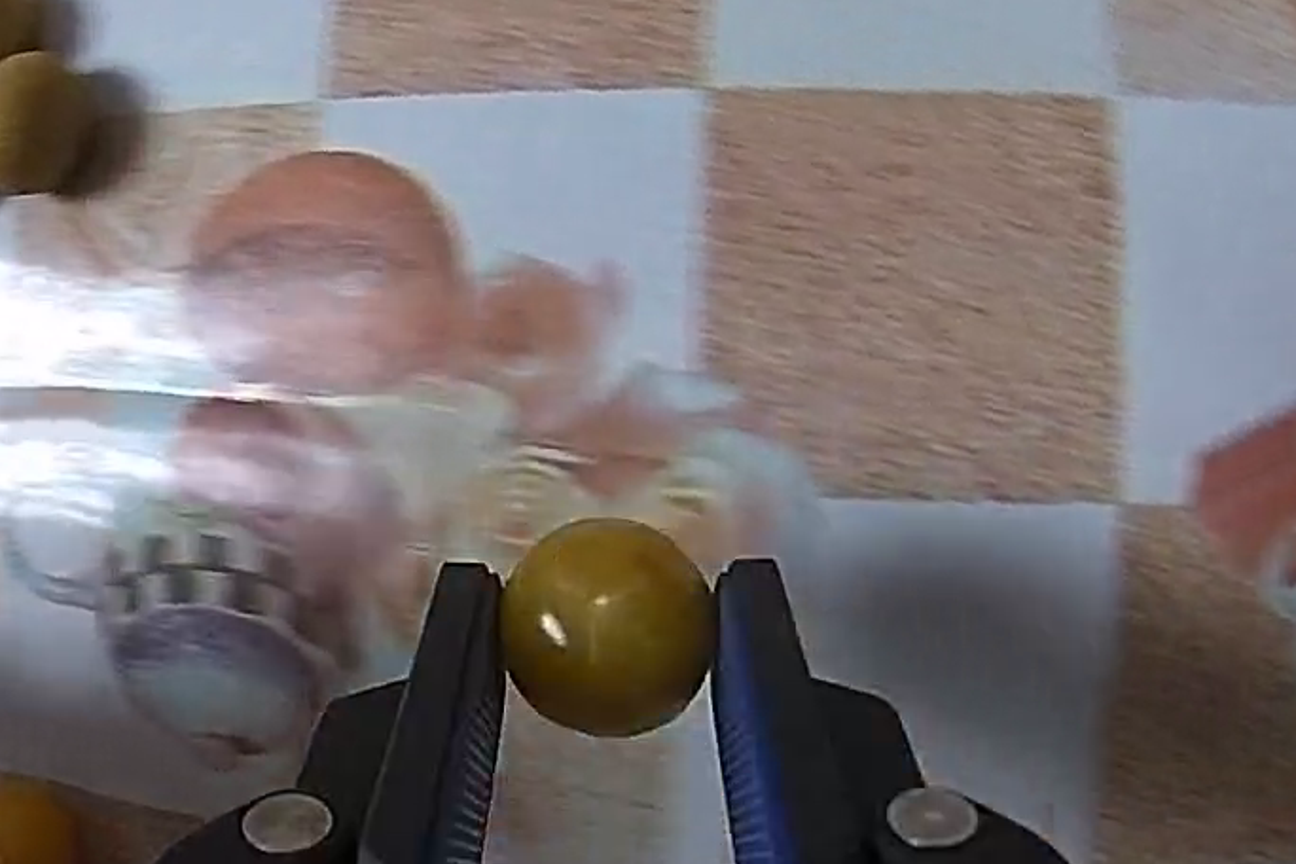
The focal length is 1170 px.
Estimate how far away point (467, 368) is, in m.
0.188
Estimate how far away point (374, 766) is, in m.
0.085
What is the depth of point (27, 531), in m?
0.200
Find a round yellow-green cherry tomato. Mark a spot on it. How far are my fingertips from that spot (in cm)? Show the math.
Where the fingertips would meet: at (610, 629), depth ≈ 12.9 cm
Round yellow-green cherry tomato: at (607, 628), depth ≈ 10.9 cm
Forward = object depth − fingertip depth = 10.9 − 12.9 = -2.0 cm
Right of the fingertips ≈ -0.1 cm
Down from the fingertips ≈ -0.6 cm
Straight-line distance = √(forward² + right² + down²) = √((-2.0)² + (-0.1)² + (-0.6)²) = 2.1 cm
